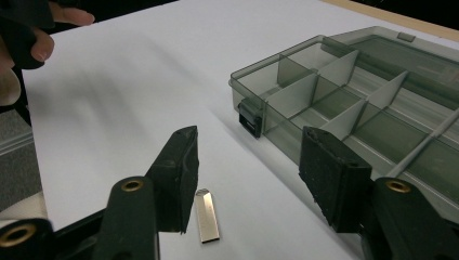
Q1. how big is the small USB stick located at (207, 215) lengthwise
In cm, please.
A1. 3.8 cm

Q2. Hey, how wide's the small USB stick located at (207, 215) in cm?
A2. 1.3 cm

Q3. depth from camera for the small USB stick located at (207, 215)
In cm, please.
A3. 16.9 cm

